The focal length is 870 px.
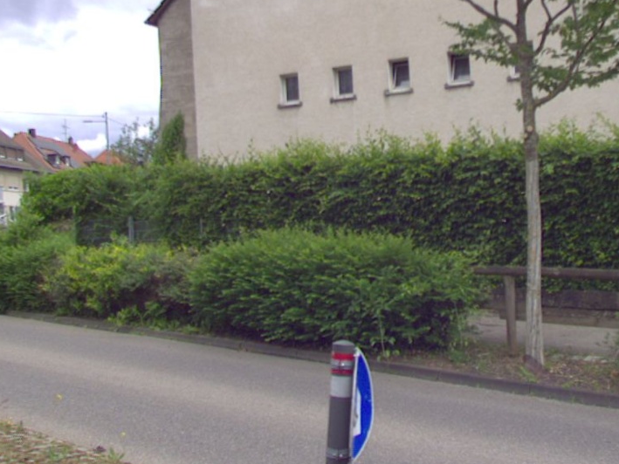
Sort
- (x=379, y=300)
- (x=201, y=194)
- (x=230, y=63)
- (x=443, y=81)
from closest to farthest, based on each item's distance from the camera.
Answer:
(x=379, y=300) < (x=201, y=194) < (x=443, y=81) < (x=230, y=63)

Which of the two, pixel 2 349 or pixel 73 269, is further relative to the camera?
pixel 73 269

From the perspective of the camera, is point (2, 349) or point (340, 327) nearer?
point (340, 327)

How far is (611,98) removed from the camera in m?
20.3

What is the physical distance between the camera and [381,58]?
2289 cm

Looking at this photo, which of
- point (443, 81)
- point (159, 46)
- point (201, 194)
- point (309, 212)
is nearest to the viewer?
point (309, 212)

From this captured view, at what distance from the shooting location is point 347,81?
2355 cm

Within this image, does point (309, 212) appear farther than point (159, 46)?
No

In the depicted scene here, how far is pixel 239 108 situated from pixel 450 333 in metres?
16.8

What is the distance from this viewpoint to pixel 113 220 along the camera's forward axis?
19.8 meters

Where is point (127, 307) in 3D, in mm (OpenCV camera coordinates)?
(-2614, 1060, 12723)

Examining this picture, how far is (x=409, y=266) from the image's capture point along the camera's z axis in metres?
9.24

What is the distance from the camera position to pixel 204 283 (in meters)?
10.8

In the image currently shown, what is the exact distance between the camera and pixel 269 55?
24369 mm

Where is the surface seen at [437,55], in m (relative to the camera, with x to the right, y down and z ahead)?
(3.32, -4.43, 22.19)

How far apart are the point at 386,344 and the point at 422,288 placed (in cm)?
74

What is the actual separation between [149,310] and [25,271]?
346 cm

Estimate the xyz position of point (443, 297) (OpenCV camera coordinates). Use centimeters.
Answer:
(141, 66, 906)

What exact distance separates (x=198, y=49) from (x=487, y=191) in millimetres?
14860

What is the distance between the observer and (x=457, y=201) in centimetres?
1273

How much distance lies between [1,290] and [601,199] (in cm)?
1000

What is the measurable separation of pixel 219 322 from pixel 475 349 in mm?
3264

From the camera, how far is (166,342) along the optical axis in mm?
11560
